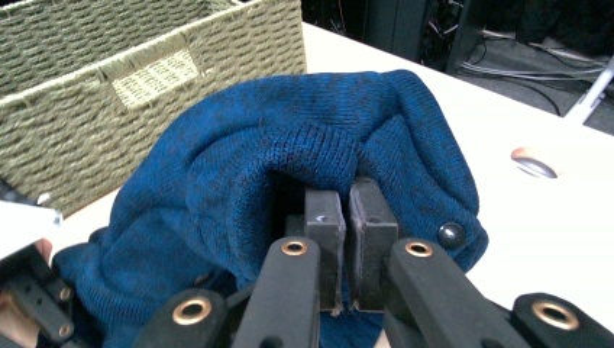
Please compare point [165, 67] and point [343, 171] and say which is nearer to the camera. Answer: point [343, 171]
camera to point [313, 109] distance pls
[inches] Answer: about 4.5 in
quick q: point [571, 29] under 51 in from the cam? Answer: no
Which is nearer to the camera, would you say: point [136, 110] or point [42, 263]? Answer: point [42, 263]
